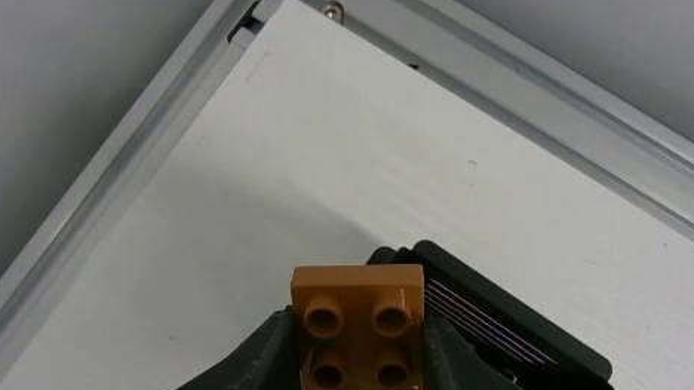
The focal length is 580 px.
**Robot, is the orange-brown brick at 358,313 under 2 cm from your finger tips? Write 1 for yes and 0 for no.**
1

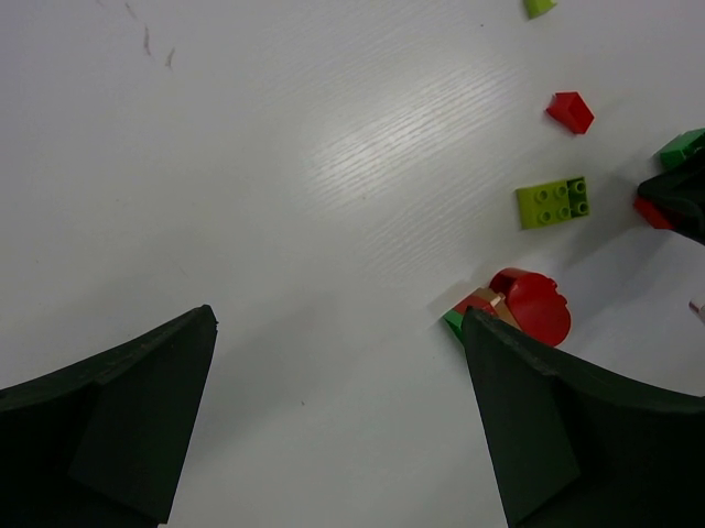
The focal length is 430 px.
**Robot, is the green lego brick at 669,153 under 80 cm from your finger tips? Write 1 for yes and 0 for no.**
1

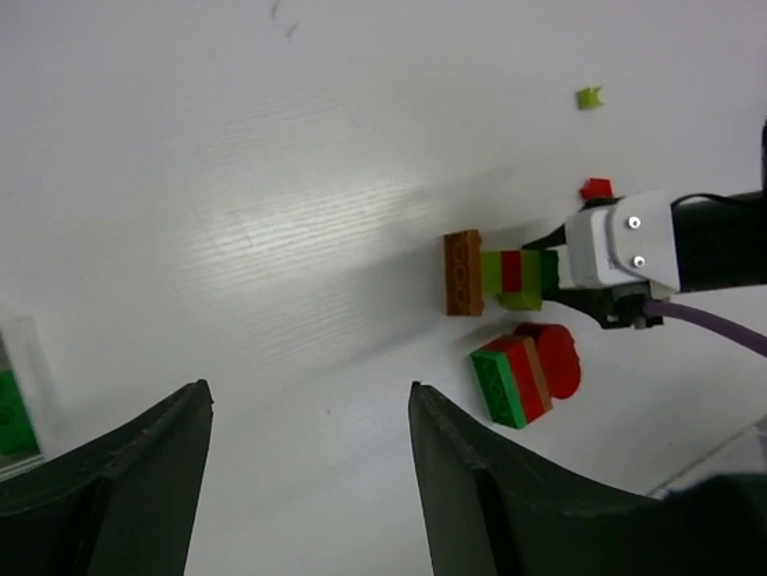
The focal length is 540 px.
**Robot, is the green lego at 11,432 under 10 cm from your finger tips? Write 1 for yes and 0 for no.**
0

